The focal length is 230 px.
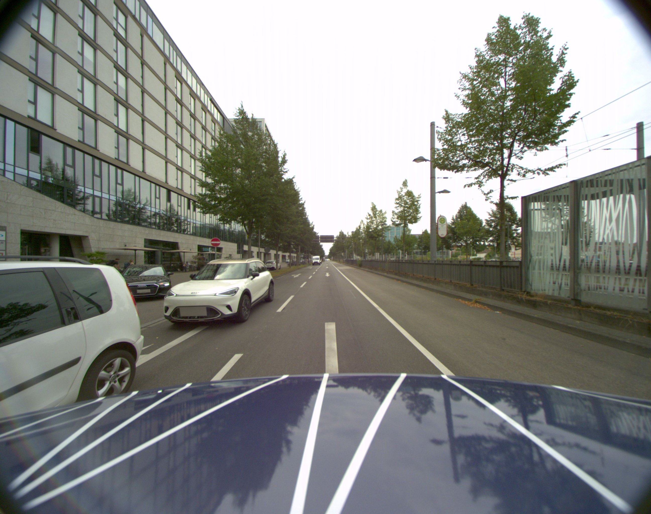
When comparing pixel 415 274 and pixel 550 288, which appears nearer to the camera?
pixel 550 288

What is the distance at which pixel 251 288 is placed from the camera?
6428mm

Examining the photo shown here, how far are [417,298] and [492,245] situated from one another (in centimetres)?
3842

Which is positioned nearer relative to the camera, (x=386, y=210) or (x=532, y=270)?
(x=532, y=270)

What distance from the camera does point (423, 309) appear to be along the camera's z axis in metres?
7.31

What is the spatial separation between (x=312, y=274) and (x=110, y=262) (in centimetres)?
1623

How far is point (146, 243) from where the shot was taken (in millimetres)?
24105

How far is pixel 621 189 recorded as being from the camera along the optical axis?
192 inches

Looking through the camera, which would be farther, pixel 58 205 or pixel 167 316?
pixel 58 205

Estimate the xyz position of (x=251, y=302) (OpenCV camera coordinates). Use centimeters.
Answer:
(-209, 119, 634)

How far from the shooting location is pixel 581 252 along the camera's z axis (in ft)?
15.8

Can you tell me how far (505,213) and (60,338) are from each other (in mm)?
10006

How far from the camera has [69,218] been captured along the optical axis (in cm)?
1681

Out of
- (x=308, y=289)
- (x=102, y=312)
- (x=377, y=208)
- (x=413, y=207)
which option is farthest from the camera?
(x=377, y=208)

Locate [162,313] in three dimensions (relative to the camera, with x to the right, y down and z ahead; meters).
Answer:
(-3.65, 1.19, 5.09)

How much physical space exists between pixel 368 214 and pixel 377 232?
236cm

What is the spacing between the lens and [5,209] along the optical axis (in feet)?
44.1

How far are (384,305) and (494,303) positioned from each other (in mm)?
3285

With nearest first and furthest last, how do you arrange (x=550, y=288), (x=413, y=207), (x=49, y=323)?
1. (x=49, y=323)
2. (x=550, y=288)
3. (x=413, y=207)

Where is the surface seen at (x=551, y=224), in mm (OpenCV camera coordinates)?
(5284, -817, 5381)

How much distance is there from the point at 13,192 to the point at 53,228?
277 centimetres

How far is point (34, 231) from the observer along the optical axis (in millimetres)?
14803

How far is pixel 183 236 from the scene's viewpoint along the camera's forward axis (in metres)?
30.1
